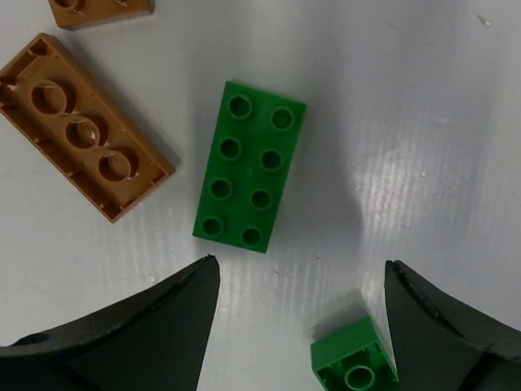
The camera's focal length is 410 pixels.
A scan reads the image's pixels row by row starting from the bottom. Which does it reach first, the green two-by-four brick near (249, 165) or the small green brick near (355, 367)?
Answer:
the small green brick
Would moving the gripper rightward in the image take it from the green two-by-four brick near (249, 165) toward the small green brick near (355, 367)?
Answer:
yes
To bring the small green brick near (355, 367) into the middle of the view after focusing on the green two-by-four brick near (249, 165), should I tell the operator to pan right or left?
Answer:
right
